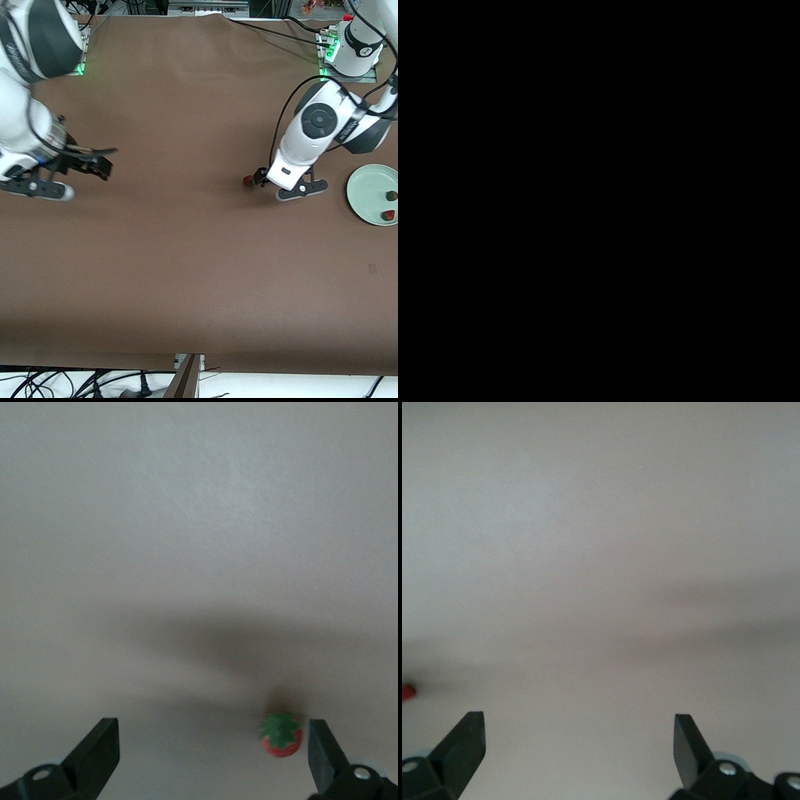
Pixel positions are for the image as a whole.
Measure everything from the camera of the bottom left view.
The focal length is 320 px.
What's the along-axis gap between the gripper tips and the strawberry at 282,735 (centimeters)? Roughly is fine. 7 cm from the fingertips.
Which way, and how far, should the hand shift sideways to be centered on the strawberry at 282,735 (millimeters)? From here, 46 mm to the right.
